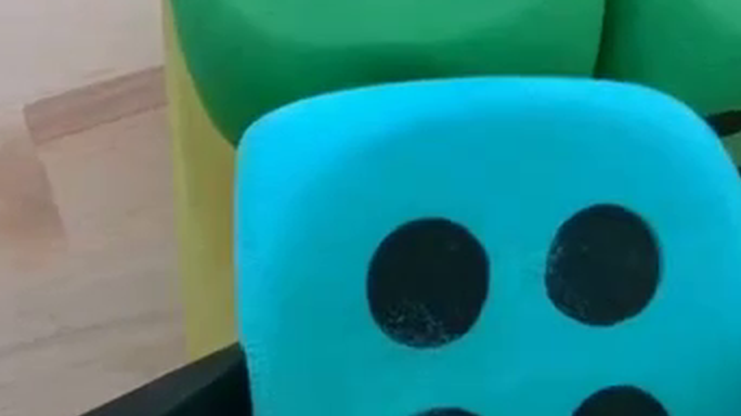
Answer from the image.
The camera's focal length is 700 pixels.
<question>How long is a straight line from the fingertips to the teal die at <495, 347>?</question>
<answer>The distance separating the teal die at <495, 347> from the fingertips is 0.6 inches.</answer>
